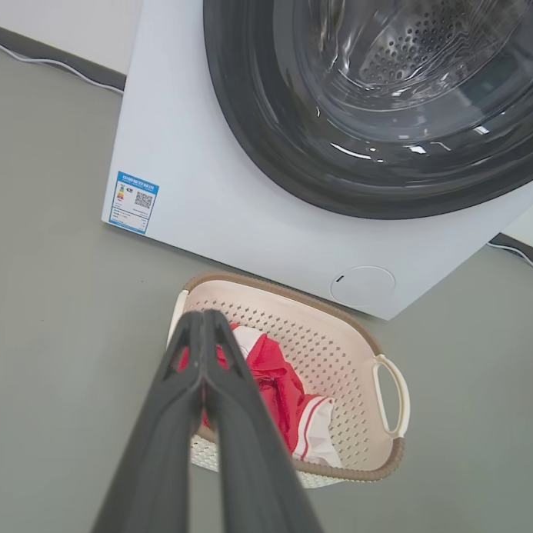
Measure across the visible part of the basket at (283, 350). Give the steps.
True size ≈ 32.7 cm
Edge pixels: (214, 273), (392, 471)
Size in pixels = √((392 − 214)² + (471 − 273)²) = 266 px
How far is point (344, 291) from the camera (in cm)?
76.3
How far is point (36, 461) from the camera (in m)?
0.451
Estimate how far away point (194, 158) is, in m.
0.583
